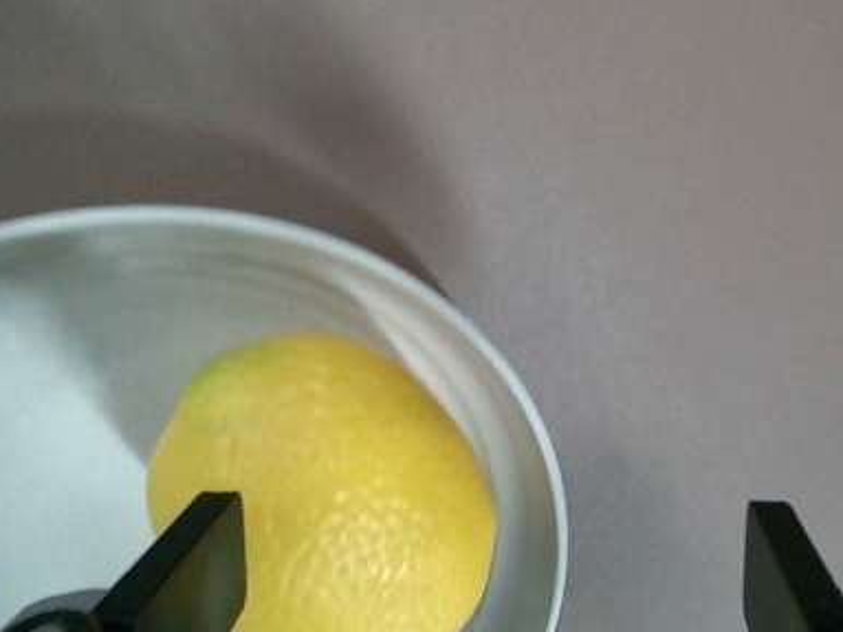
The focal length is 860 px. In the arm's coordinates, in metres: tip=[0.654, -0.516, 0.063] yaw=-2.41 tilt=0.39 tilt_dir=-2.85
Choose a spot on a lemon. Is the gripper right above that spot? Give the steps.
Lemon: at (326, 507)
Going straight down, the gripper lands at: (484, 517)
Offset right in the image ≈ -0.030 m
Offset up in the image ≈ 0.013 m
Image right, in the arm's axes = (cos(yaw), sin(yaw)) = (cos(-2.41), sin(-2.41)) = (-0.744, -0.668)
Image up, in the arm's axes = (-sin(yaw), cos(yaw)) = (0.668, -0.744)
Move = offset right · image right + offset up · image up = -0.030 · (-0.744, -0.668) + 0.013 · (0.668, -0.744) = (0.031, 0.010) m
New position = tip + move = (0.654, -0.516) + (0.031, 0.010) = (0.685, -0.506) m
Distance to move = √(0.031² + 0.010²) = 0.033 m
Lined up (within 0.02 m)? 0.033 ≥ 0.02, so no
